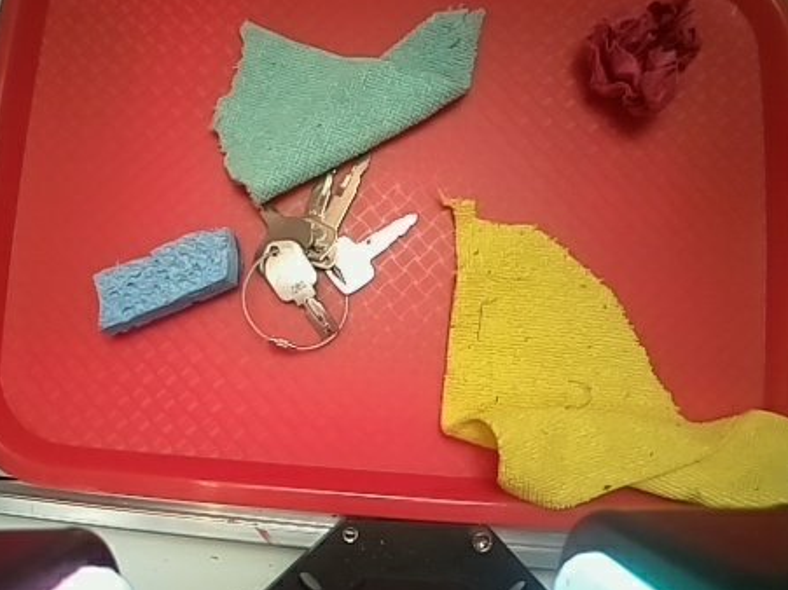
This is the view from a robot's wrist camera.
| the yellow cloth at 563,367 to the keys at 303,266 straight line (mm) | 133 |
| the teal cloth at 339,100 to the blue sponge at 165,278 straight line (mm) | 123 |
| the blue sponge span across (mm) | 31 |
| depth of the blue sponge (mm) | 272 |
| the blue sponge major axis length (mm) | 73 |
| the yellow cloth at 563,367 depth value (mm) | 271 |
